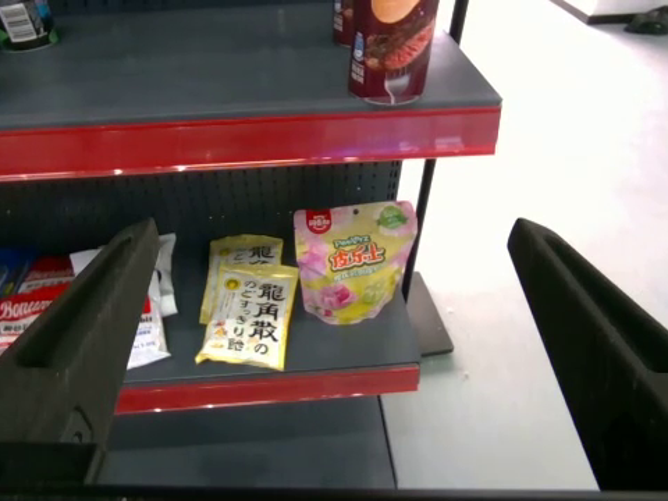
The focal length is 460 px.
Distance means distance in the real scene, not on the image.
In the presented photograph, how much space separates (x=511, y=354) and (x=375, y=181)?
91.4 cm

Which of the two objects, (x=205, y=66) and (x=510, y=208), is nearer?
(x=205, y=66)

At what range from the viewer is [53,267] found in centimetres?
79.4

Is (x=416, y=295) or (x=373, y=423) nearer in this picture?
(x=373, y=423)

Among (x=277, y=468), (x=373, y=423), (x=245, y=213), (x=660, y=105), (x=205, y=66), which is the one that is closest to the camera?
(x=205, y=66)

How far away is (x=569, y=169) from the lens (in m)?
2.23

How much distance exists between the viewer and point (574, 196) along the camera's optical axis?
2.10 metres

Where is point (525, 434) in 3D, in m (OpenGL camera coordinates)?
(0.521, -0.506, -1.320)

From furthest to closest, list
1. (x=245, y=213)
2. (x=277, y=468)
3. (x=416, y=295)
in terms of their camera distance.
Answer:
(x=416, y=295) > (x=277, y=468) > (x=245, y=213)

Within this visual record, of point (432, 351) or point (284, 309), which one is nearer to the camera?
point (284, 309)

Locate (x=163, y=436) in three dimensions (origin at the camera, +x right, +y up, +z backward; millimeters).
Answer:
(-391, -426, -1033)

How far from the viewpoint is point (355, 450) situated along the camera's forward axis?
1.06 meters

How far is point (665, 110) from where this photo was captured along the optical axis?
2614mm

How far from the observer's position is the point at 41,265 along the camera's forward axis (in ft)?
2.65

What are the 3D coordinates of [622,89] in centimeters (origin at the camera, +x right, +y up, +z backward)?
(161.7, 90.7, -275.1)

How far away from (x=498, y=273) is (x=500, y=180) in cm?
58.3

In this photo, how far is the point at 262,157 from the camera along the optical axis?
1.283 ft

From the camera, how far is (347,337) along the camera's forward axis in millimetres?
754

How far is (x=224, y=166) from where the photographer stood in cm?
38.9

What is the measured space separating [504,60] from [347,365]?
2.79 m

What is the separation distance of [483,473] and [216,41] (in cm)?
120.8

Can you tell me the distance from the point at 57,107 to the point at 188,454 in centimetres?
86.1

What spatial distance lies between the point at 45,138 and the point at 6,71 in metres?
0.15
